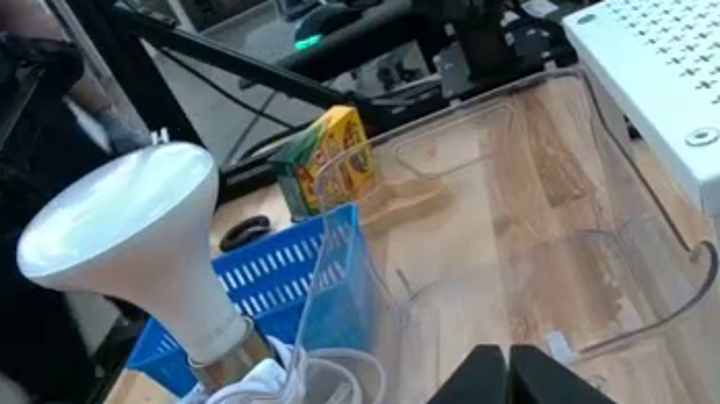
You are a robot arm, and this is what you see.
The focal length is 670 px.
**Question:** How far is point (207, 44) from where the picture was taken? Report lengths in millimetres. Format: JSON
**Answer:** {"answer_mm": 757}

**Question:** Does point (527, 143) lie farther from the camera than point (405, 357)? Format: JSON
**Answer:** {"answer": true}

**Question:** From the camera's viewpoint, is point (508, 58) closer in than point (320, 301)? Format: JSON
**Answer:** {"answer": false}

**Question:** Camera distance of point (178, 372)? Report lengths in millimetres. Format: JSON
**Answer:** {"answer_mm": 430}

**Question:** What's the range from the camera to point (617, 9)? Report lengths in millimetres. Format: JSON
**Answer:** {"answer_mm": 339}

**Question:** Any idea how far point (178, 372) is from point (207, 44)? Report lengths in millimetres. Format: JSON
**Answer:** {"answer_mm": 430}

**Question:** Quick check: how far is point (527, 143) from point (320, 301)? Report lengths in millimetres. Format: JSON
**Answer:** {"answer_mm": 287}

